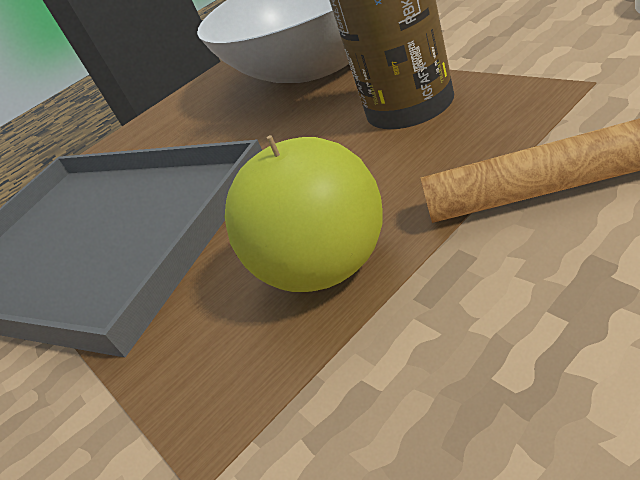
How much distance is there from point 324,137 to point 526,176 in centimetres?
17.8

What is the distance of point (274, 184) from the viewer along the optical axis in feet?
0.81

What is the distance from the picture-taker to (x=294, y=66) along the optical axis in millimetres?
457

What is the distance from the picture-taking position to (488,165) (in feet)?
0.92

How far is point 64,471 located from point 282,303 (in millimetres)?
129

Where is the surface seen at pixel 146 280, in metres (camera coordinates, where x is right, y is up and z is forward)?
(-0.099, -0.023, 0.315)

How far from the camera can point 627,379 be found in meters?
0.20

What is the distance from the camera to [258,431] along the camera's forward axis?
23.7 cm

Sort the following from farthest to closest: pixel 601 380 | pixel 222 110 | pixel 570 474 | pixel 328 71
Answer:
pixel 222 110, pixel 328 71, pixel 601 380, pixel 570 474

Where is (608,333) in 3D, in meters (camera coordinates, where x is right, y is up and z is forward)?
(0.114, -0.037, 0.218)

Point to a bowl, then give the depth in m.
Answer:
[279, 49], 0.437 m

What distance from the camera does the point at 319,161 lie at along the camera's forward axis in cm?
25.2

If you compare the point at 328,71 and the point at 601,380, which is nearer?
the point at 601,380

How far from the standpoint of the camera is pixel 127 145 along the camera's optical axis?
53.3cm

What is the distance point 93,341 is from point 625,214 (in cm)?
28.0

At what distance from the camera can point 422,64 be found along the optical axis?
359mm

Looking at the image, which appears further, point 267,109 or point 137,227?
point 267,109

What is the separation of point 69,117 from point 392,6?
3.99 meters
